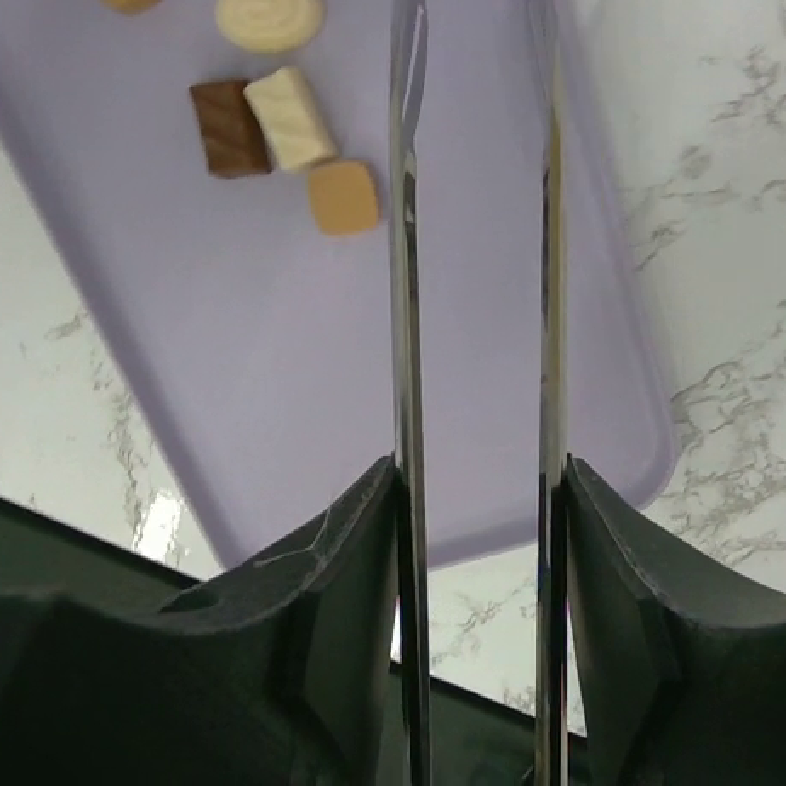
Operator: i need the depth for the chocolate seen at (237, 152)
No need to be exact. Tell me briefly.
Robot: Maybe 252 mm.
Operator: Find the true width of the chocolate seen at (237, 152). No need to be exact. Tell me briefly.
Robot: Somewhere near 22 mm.
